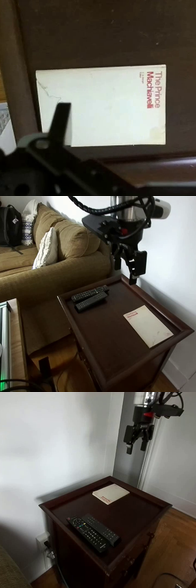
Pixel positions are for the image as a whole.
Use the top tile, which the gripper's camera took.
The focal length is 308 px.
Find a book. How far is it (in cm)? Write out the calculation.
Position in the image: (105, 107)
Endpoints: (39, 108), (165, 104)
Apparent span = sqrt((165 - 39)^2 + (108 - 104)^2) = 126 px
Actual span ≈ 19.0 cm
Depth = focal length * actual span / apparent span = 308 * 19.0 / 126 = 46.4 cm
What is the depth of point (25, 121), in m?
0.455
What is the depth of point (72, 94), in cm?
45.9
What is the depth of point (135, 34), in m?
0.432
